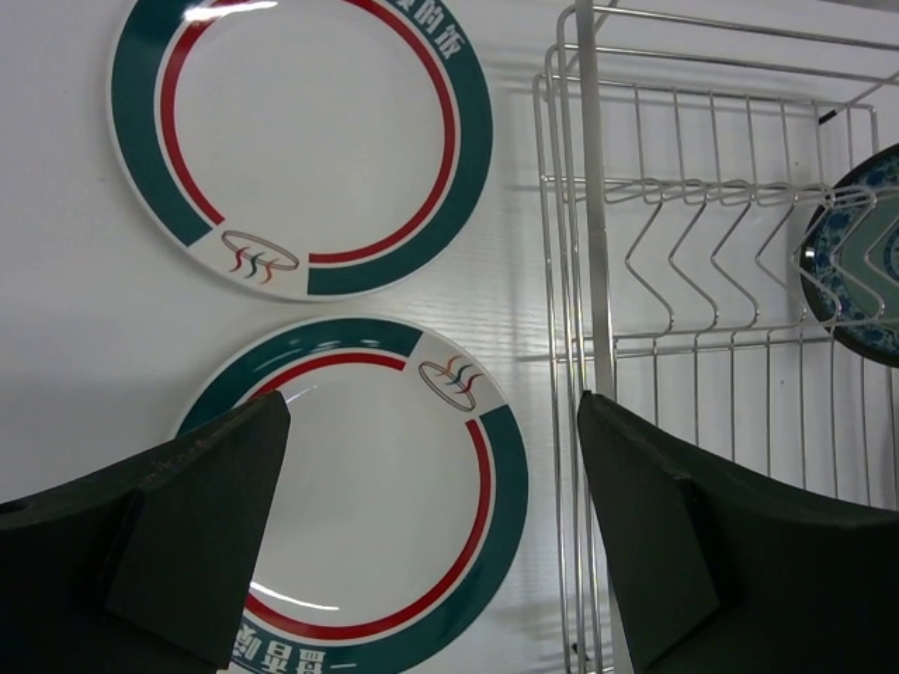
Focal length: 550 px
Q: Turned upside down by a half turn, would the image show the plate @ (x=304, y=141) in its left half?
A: no
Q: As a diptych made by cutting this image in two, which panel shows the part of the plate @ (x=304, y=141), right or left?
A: left
